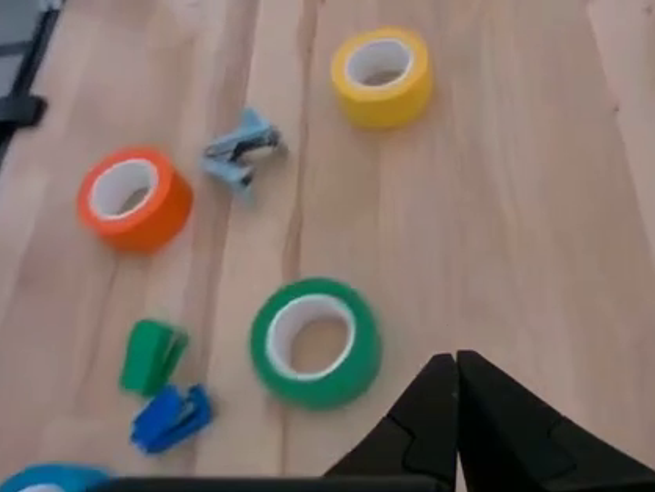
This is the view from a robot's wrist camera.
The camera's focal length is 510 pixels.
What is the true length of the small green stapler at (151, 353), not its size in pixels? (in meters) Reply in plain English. The real-world length of the small green stapler at (151, 353) comes to approximately 0.04 m.
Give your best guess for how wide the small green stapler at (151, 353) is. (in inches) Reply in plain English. Edge to edge, the small green stapler at (151, 353) spans 1 in.
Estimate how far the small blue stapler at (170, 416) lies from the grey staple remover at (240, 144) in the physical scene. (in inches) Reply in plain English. Straight-line distance, the grey staple remover at (240, 144) to the small blue stapler at (170, 416): 6 in.
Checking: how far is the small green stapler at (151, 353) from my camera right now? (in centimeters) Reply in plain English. Looking through the camera, the small green stapler at (151, 353) is about 26 cm away.
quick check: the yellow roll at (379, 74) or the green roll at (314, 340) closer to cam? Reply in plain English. Of the yellow roll at (379, 74) and the green roll at (314, 340), the lower depth value goes to the green roll.
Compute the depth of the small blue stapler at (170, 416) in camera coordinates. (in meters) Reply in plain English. Relative to the camera, the small blue stapler at (170, 416) sits at a depth of 0.24 m.
